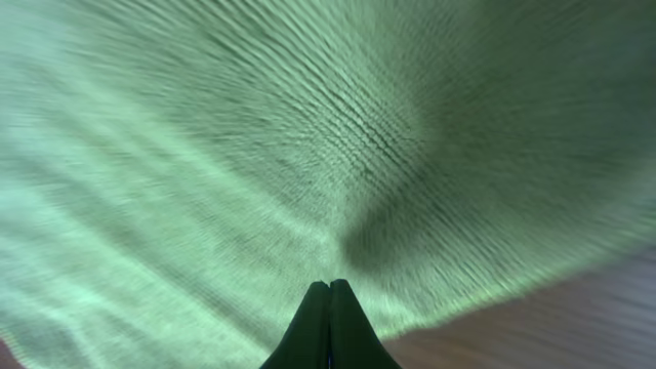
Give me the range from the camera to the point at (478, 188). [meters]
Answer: ~0.086 meters
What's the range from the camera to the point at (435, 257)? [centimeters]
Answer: ~10.2 centimeters
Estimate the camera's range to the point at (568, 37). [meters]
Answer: ~0.064 meters
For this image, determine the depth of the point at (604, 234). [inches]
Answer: ~3.4 inches
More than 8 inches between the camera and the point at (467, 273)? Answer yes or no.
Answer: no
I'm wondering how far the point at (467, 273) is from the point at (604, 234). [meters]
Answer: ~0.036 meters
